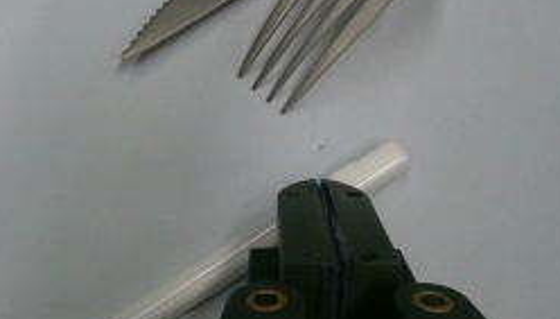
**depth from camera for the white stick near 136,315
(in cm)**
The depth is 10.4 centimeters.

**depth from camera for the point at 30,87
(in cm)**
The depth is 12.7 centimeters.

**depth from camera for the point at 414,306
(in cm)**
The depth is 6.6 centimeters.

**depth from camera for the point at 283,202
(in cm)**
The depth is 9.2 centimeters.

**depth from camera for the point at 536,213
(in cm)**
The depth is 11.8 centimeters.

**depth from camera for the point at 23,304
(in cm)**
The depth is 10.4 centimeters.

